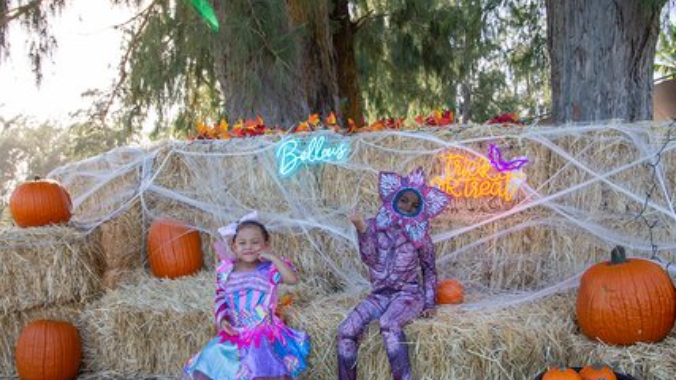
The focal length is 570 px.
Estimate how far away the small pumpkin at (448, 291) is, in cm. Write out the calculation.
Opposite edges: (435, 291), (464, 291)
True size ≈ 17.4 cm
Size in the image = 464 − 435 = 29 px
Depth = focal length × true size / size in the image = 570 × 17.4 / 29 = 342.0 cm
